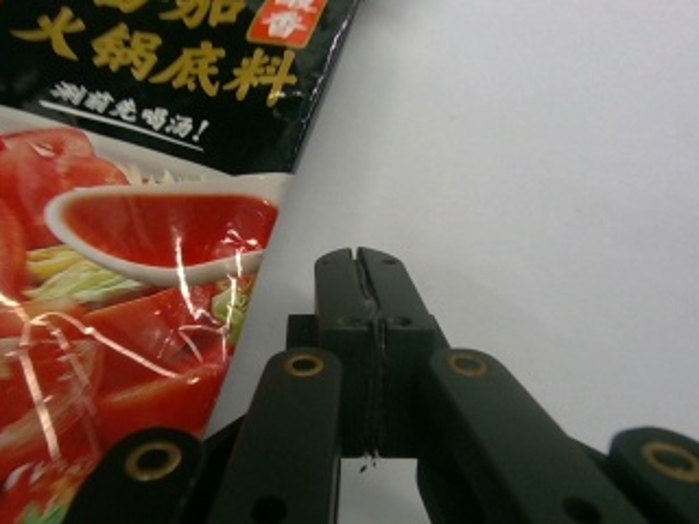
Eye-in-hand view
[INFO] point [370, 136] range from camera (cm): 14.7
[INFO] distance point [66, 352] to point [285, 269] (cm): 5.9
[INFO] point [625, 147] camera depth (cm): 15.2
[INFO] estimated depth of point [285, 269] (cm): 12.7
[INFO] depth of point [536, 367] (cm): 12.2
[INFO] deeper object, point [22, 55] vs point [547, 108]: point [547, 108]
[INFO] point [66, 352] camera range (cm): 7.9
